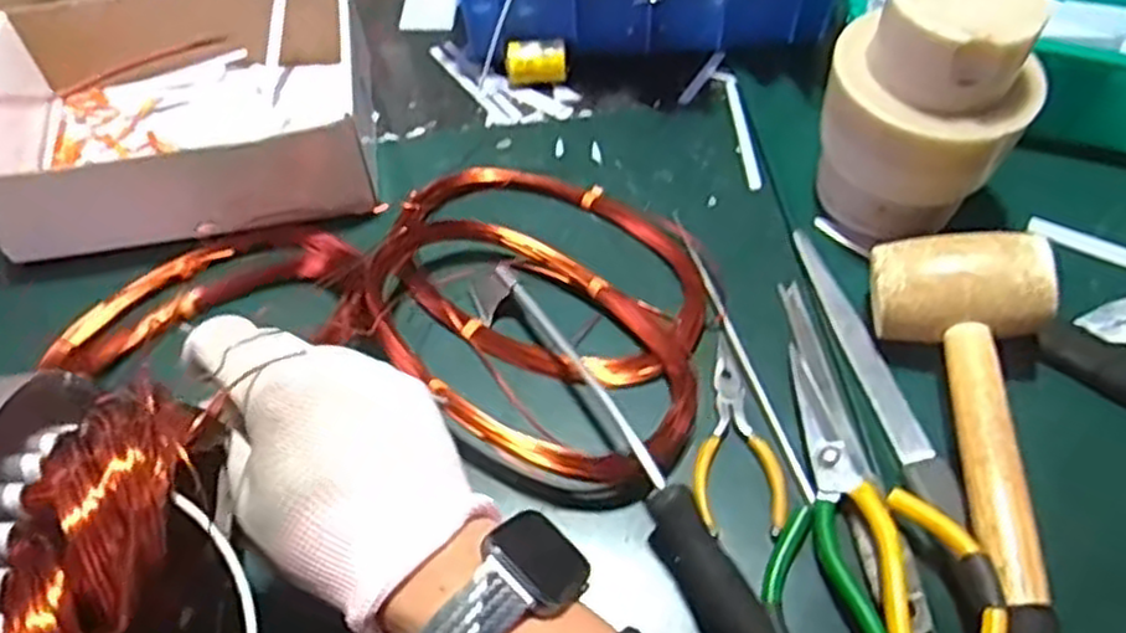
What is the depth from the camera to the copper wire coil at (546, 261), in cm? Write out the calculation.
Opposite edges: (366, 308), (706, 308)
Real span parallel to the image plane ≈ 20.2 cm
Span in pixels = 706 - 366 = 340 px
Focal length ≈ 850 px
Distance = focal length × real span / span in pixels = 850 × 20.2 / 340 = 50.5 cm
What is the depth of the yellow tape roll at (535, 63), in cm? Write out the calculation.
Opposite edges: (504, 63), (566, 63)
Real span parallel to the image plane ≈ 4.7 cm
Span in pixels = 566 - 504 = 62 px
Distance = focal length × real span / span in pixels = 850 × 4.7 / 62 = 64.4 cm
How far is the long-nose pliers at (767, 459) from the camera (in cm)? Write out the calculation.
Opposite edges: (715, 358), (785, 525)
Real span parallel to the image plane ≈ 9.8 cm
Span in pixels = √((785 - 715)² + (525 - 358)²) = 181 px
Distance = focal length × real span / span in pixels = 850 × 9.8 / 181 = 46.0 cm
